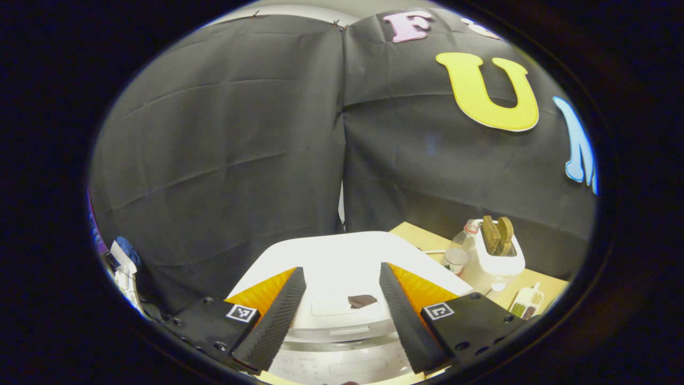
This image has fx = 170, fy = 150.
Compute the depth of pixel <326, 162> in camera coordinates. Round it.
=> about 58 cm
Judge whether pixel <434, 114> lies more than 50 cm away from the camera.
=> no
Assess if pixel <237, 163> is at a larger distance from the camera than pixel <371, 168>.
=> no
